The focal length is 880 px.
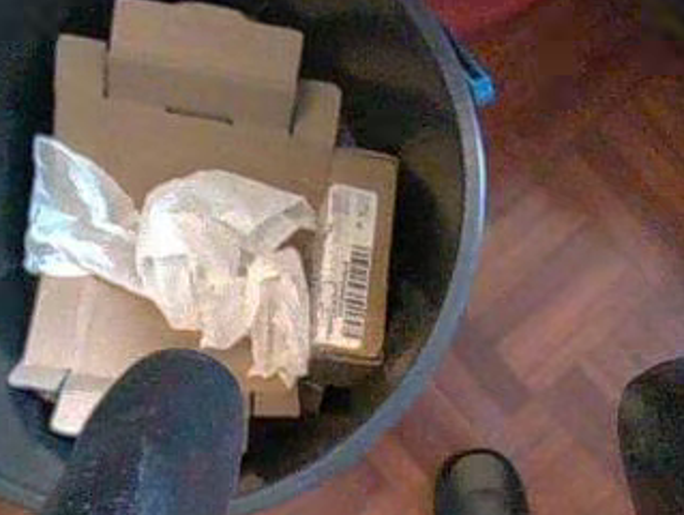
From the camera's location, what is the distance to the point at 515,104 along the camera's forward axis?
0.672m

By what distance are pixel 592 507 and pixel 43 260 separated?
1.392 feet

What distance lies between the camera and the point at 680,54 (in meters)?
0.665

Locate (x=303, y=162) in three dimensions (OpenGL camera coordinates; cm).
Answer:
(-2.4, 5.6, -52.8)

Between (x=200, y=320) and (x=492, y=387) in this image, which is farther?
(x=492, y=387)

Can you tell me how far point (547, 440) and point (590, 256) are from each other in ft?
0.472

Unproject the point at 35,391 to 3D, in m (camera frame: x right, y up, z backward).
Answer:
(-0.177, -0.078, -0.495)

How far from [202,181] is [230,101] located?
0.050 metres

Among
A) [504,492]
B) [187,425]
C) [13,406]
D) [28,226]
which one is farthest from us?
[504,492]

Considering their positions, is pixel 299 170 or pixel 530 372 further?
pixel 530 372

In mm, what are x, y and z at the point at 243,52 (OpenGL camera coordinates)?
(-56, 114, -502)

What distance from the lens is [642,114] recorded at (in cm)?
66.4

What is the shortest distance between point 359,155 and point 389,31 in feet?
0.321

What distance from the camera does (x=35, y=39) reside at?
1.607 feet

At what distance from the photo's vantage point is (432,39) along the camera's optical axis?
40.3cm

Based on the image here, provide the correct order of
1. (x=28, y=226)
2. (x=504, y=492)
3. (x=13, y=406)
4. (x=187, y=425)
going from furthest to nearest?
(x=504, y=492) > (x=28, y=226) > (x=13, y=406) > (x=187, y=425)

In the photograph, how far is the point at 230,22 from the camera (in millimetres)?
496

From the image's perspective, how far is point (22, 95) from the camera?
0.510 meters

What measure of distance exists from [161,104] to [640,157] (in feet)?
1.186

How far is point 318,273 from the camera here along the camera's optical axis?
51.1 centimetres

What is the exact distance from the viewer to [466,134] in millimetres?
394

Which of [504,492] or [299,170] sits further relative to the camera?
[504,492]

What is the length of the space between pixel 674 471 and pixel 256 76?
1.453 feet
